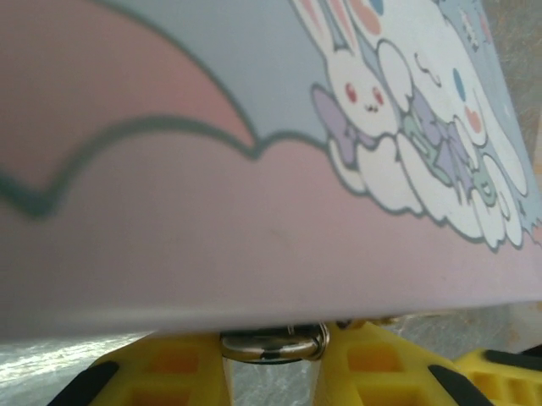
end effector tip to the padlock at (273, 342) distance ... 1in
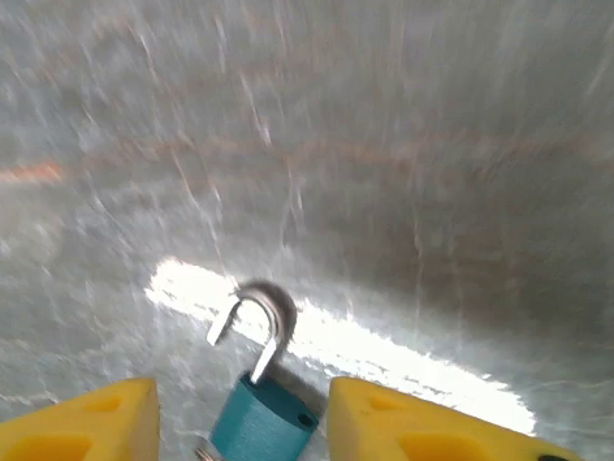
end effector tip to the padlock at (263, 429) distance ... 2in
